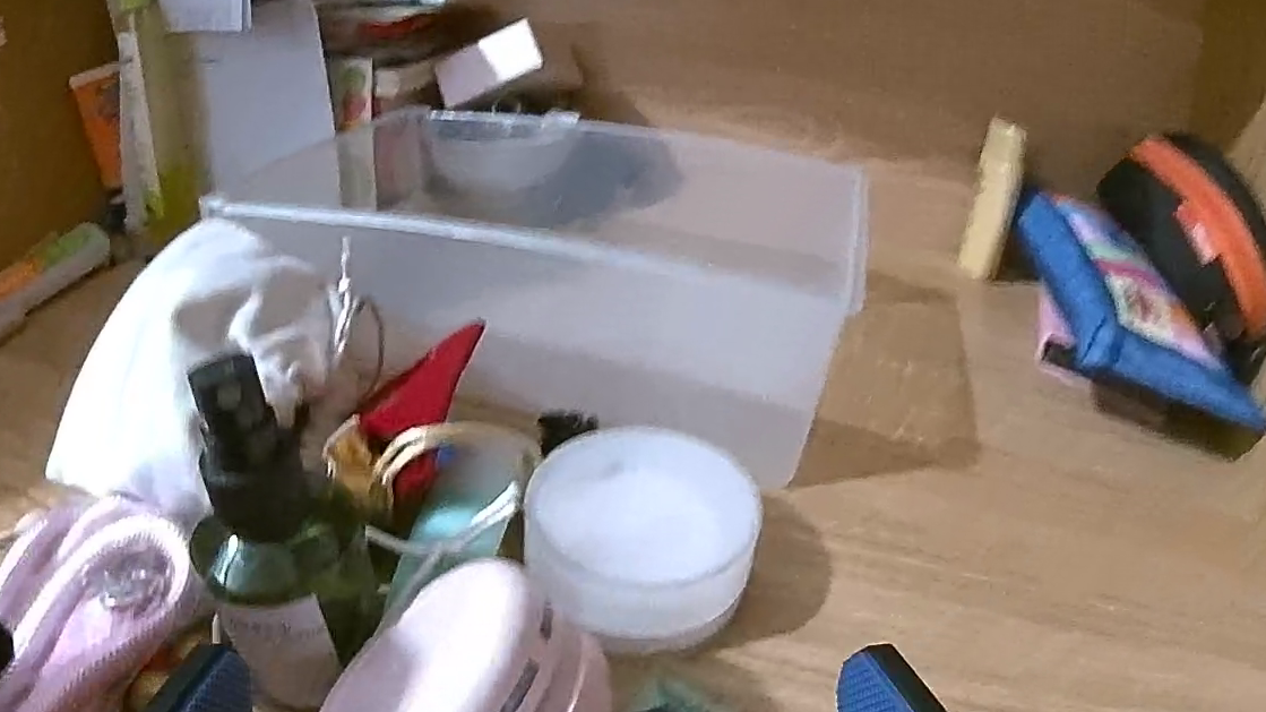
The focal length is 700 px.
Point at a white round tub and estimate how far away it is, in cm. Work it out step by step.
Position in the image: (645, 531)
Edge pixels: (524, 539), (758, 539)
Size in the image = 758 - 524 = 234 px
True size ≈ 6.0 cm
Depth = focal length · true size / size in the image = 700 · 6.0 / 234 = 17.9 cm
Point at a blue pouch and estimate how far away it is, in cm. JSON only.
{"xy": [1130, 318], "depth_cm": 22.4}
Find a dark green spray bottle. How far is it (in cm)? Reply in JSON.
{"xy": [280, 542], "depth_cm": 13.9}
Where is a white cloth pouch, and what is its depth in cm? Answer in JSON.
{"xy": [204, 337], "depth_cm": 17.7}
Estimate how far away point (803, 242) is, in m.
0.319
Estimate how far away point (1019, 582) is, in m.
0.191
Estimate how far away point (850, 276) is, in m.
0.195
